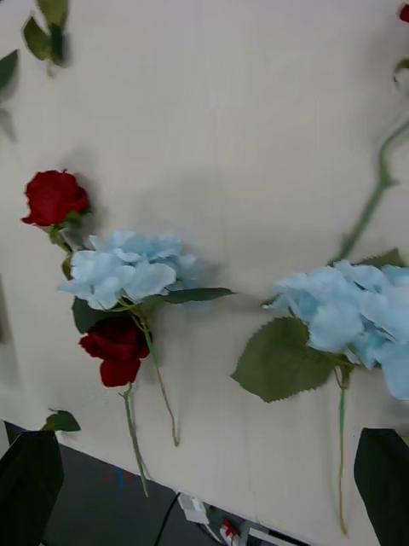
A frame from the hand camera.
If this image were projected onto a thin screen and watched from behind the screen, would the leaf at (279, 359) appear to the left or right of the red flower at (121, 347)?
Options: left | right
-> left
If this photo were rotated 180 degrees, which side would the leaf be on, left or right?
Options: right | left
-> left
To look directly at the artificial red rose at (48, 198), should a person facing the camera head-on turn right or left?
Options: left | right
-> right
